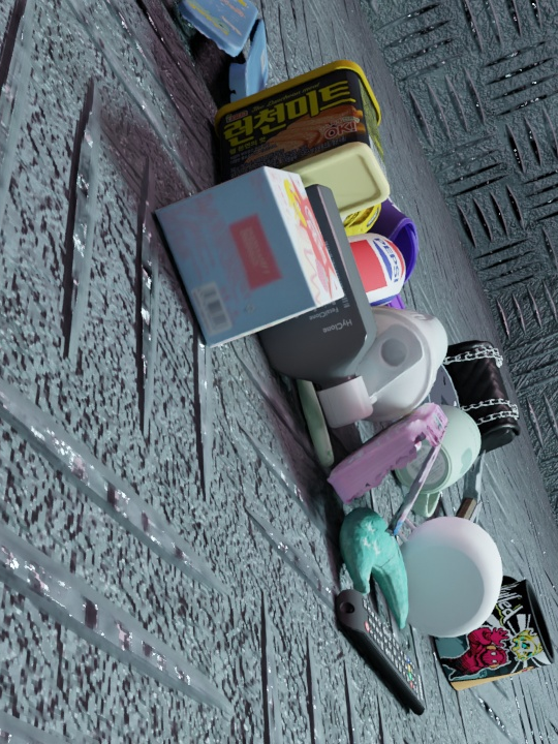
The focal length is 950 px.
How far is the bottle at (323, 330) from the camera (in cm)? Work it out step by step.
Opposite edges: (315, 184), (338, 426)
Actual span across the line of sight ~ 18.3 cm
Apparent span = sqrt((338 - 315)**2 + (426 - 184)**2) = 243 px
Distance from the camera = focal length * actual span / apparent span = 950 * 18.3 / 243 = 71.5 cm
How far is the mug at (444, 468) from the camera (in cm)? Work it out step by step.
Opposite edges: (474, 420), (413, 513)
Actual span across the line of sight ~ 11.9 cm
Apparent span = sqrt((474 - 413)**2 + (513 - 420)**2) = 111 px
Distance from the camera = focal length * actual span / apparent span = 950 * 11.9 / 111 = 101.8 cm
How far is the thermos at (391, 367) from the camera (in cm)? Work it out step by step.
Opposite edges: (413, 310), (337, 427)
Actual span across the line of sight ~ 12.4 cm
Apparent span = sqrt((413 - 337)**2 + (427 - 310)**2) = 140 px
Distance from the camera = focal length * actual span / apparent span = 950 * 12.4 / 140 = 84.1 cm
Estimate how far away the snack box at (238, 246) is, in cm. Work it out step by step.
Opposite edges: (222, 182), (277, 324)
Actual span across the line of sight ~ 10.0 cm
Apparent span = sqrt((277 - 222)**2 + (324 - 182)**2) = 152 px
Distance from the camera = focal length * actual span / apparent span = 950 * 10.0 / 152 = 62.5 cm
